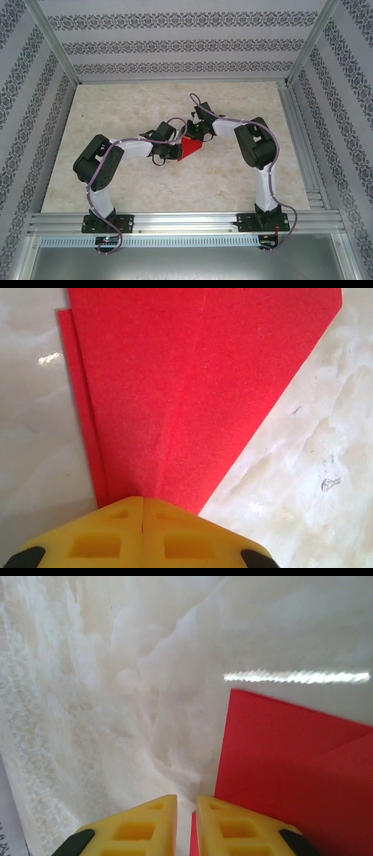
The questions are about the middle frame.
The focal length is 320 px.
[request] How much should the claw move across and up or down to aim at the red paper at (211,364)? Reply in plain English.
[reply] 2.2 centimeters to the right and 3.7 centimeters up, then it's aligned.
[request] What depth would a depth sensor at the camera report for the red paper at (211,364)? Tell me briefly.
[reply] About 10.3 centimeters from the camera.
